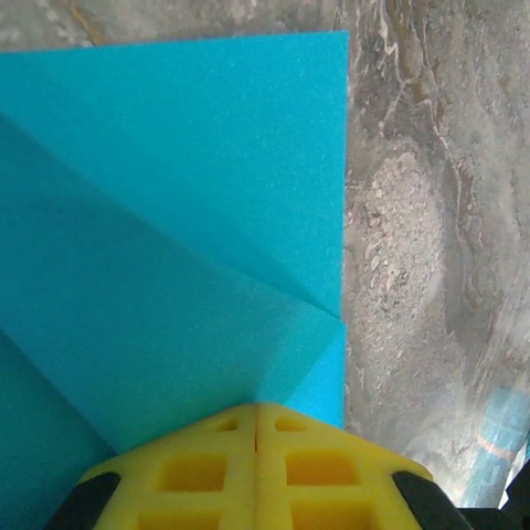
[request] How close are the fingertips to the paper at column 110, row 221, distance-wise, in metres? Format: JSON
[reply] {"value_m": 0.057}
